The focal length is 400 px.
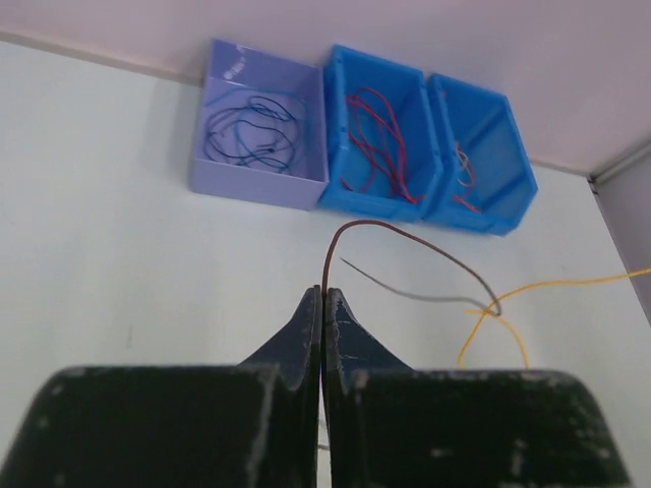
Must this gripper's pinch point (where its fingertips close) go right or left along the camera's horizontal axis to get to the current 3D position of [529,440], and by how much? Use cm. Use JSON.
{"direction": "right", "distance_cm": 1.8}

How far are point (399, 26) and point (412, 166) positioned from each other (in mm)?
200

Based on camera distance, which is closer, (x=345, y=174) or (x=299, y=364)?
(x=299, y=364)

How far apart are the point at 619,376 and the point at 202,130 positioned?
74.3 cm

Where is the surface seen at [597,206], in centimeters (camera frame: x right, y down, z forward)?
(56.8, -8.5, 83.2)

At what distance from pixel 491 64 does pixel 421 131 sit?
0.584 feet

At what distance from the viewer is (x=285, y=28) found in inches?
22.21

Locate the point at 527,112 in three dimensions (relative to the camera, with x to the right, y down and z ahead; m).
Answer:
(0.371, -0.252, 0.738)

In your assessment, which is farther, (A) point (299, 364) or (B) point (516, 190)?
(B) point (516, 190)

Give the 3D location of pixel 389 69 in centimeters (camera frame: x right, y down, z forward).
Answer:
(9.4, -27.7, 61.6)

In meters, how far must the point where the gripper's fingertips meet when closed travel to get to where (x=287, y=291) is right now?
0.358

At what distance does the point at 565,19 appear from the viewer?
0.575 metres

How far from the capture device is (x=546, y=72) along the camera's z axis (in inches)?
25.91

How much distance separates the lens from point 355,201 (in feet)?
1.786

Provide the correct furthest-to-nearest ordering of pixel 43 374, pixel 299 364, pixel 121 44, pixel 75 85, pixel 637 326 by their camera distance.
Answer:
pixel 637 326, pixel 121 44, pixel 75 85, pixel 43 374, pixel 299 364

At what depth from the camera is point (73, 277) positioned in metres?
0.423

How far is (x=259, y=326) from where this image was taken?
0.469 meters

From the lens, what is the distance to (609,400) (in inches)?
23.84

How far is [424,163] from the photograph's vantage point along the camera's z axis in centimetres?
58.0

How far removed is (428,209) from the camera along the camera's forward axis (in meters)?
0.601

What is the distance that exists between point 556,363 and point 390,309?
28.7 centimetres

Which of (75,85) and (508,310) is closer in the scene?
(75,85)

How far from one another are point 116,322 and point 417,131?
1.589 ft

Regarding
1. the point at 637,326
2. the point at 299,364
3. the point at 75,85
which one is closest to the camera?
the point at 299,364

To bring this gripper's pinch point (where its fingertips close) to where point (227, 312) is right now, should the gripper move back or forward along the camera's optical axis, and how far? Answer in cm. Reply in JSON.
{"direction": "forward", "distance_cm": 31.4}

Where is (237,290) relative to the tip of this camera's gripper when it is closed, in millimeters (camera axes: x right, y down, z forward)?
(-109, 34, 330)

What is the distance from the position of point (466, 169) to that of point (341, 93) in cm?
30.8
